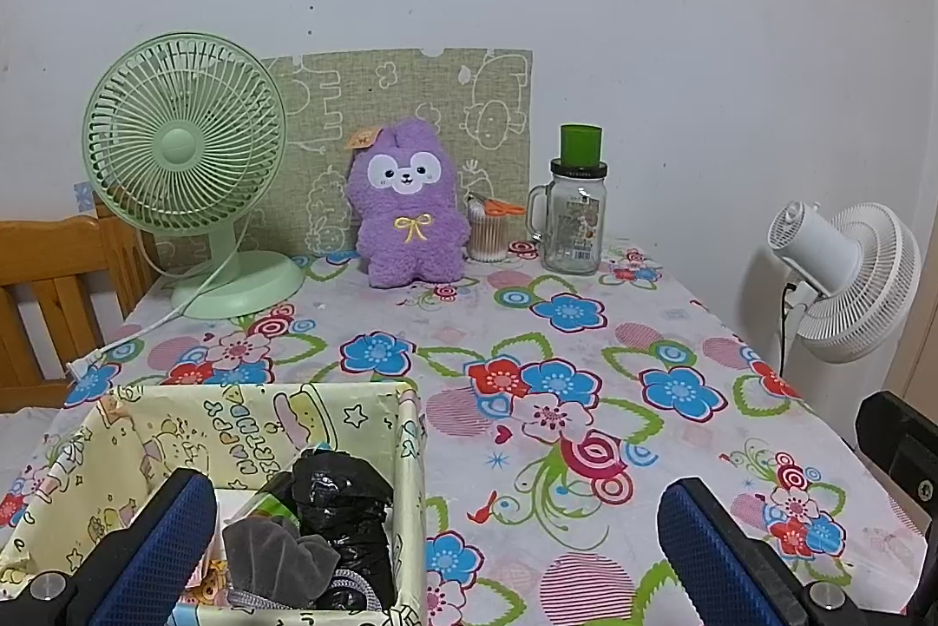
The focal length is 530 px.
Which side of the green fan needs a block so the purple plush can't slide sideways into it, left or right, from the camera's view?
right
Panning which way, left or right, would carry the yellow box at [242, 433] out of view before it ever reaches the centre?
right
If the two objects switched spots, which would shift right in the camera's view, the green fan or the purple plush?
the green fan
